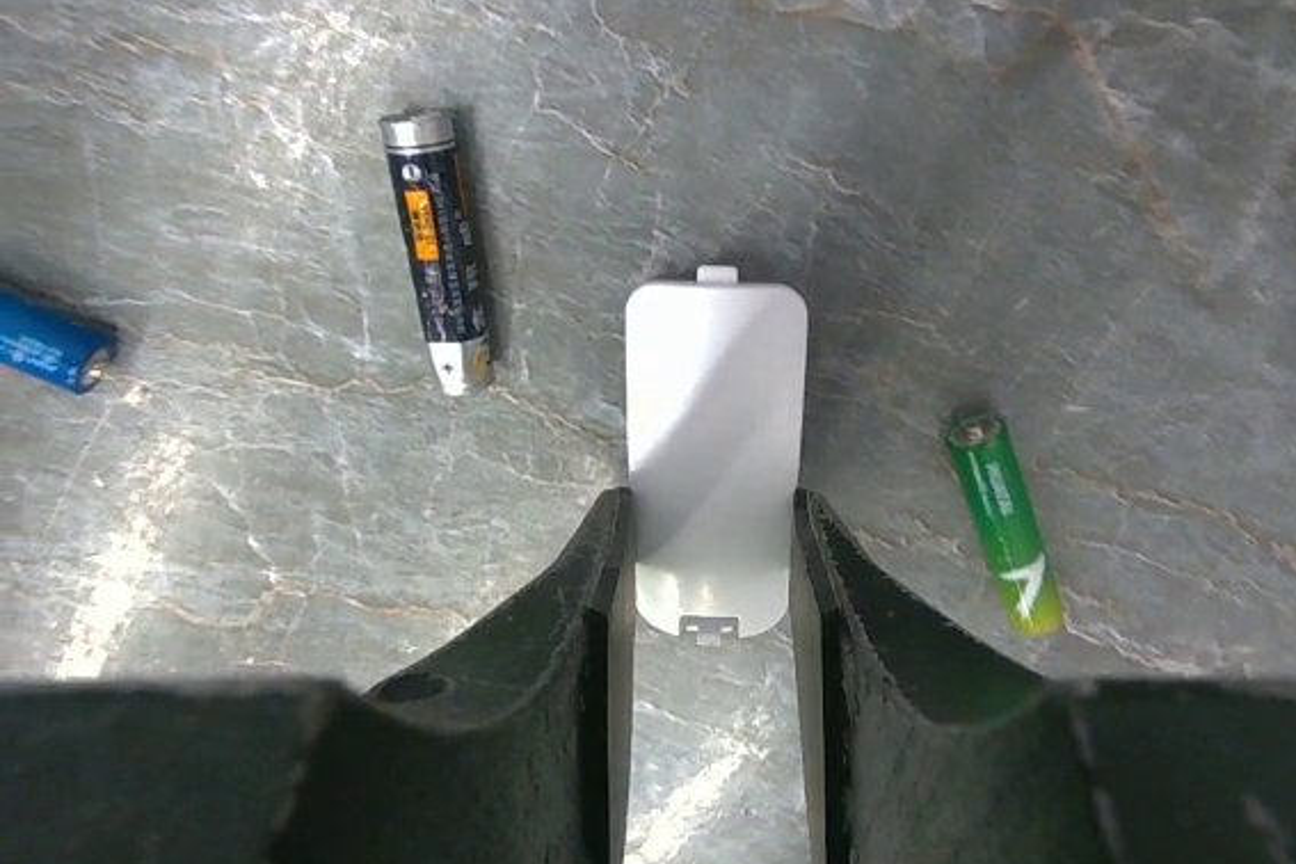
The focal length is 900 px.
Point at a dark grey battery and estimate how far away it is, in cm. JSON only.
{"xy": [424, 156], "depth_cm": 12.4}
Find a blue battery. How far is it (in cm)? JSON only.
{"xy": [49, 346], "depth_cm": 13.7}
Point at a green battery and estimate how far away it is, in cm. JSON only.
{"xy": [977, 442], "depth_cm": 14.5}
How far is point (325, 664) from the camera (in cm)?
17.7
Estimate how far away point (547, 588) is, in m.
0.101
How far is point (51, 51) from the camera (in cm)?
12.6
